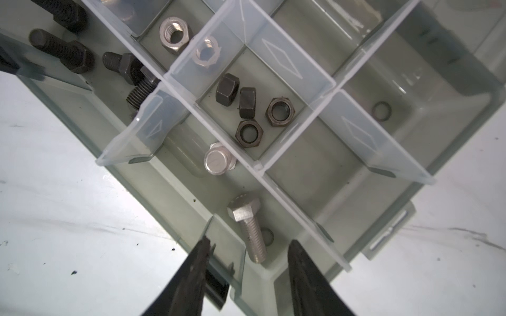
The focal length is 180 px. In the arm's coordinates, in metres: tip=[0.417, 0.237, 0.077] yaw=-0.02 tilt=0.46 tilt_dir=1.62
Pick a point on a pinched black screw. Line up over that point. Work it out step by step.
Pinched black screw: pixel (69, 13)
Where the gripper would land: (246, 220)
Gap right in the picture ≈ -0.147 m
Gap up in the picture ≈ 0.155 m
Picture right, in the arm's axes = (cos(yaw), sin(yaw)) = (cos(-0.02), sin(-0.02)) = (1.000, -0.020)
Picture up, in the arm's axes = (-sin(yaw), cos(yaw)) = (0.020, 1.000)
Move = gap right × picture right + gap up × picture up = -0.147 × (1.000, -0.020) + 0.155 × (0.020, 1.000) = (-0.144, 0.158) m
Target = tip + move = (0.417, 0.237) + (-0.144, 0.158) = (0.273, 0.395) m
Length of the move = √((-0.144)² + 0.158²) = 0.214 m
Lined up before the move (within 0.02 m)? 0.214 ≥ 0.02, so no
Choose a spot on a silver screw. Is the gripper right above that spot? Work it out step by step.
Silver screw: pixel (243, 207)
Where the gripper would land: (246, 220)
Gap right in the picture ≈ -0.002 m
Gap up in the picture ≈ 0.009 m
Picture right, in the arm's axes = (cos(yaw), sin(yaw)) = (cos(-0.02), sin(-0.02)) = (1.000, -0.020)
Picture up, in the arm's axes = (-sin(yaw), cos(yaw)) = (0.020, 1.000)
Move = gap right × picture right + gap up × picture up = -0.002 × (1.000, -0.020) + 0.009 × (0.020, 1.000) = (-0.002, 0.009) m
Target = tip + move = (0.417, 0.237) + (-0.002, 0.009) = (0.415, 0.246) m
Length of the move = √((-0.002)² + 0.009²) = 0.009 m
Lined up (within 0.02 m)? 0.009 < 0.02, so yes
